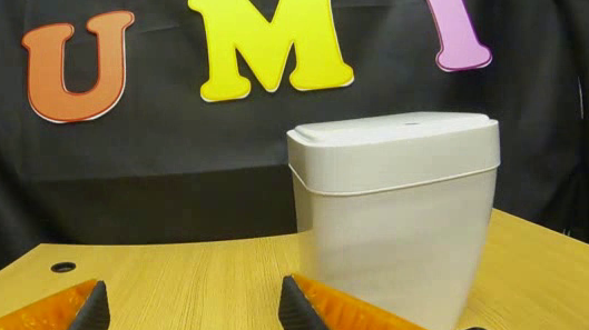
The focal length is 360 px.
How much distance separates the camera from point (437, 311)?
0.338 m

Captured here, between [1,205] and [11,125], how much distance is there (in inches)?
9.56

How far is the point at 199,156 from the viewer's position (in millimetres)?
748

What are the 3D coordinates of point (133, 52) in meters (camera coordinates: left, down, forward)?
(0.355, -0.290, 0.703)

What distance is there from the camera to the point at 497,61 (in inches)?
31.68

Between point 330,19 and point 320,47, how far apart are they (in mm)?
88

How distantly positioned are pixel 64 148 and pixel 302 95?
0.567 meters

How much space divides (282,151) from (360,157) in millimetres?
511

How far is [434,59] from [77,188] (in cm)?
95.7

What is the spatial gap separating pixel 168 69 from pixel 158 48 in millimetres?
63

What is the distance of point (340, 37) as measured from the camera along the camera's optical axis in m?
0.794

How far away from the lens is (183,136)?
0.738 m

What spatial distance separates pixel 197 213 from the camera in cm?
75.8

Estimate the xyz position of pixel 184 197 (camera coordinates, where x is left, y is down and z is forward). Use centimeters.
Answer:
(23.8, 8.3, 74.8)

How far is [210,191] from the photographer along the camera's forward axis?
0.759 m

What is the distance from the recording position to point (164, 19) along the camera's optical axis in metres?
0.712

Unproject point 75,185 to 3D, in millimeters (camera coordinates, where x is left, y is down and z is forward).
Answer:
(491, 61, 696)

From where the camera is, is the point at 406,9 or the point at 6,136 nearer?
the point at 6,136

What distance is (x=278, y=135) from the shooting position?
0.781 meters
